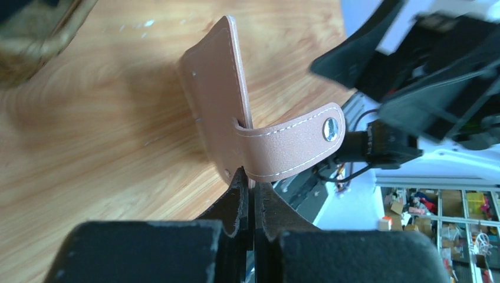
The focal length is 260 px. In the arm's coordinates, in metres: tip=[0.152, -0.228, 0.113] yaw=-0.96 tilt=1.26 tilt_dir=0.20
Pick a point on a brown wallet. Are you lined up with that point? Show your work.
Brown wallet: at (278, 150)
Where the gripper would land if lowered straight down: (155, 176)
Offset right in the picture ≈ -0.039 m, after correcting for the viewing angle (in raw pixels, the point is right of the landing spot)
Offset up in the picture ≈ 0.007 m
Picture right, in the arm's axes = (cos(yaw), sin(yaw)) = (cos(-0.96), sin(-0.96)) = (0.574, -0.819)
Picture up, in the arm's axes = (-sin(yaw), cos(yaw)) = (0.819, 0.574)
Move = offset right · picture right + offset up · picture up = -0.039 · (0.574, -0.819) + 0.007 · (0.819, 0.574) = (-0.017, 0.036) m
New position = tip + move = (0.152, -0.228) + (-0.017, 0.036) = (0.135, -0.192) m
Distance to move = √((-0.017)² + 0.036²) = 0.040 m
Lined up (within 0.02 m)? 0.040 ≥ 0.02, so no
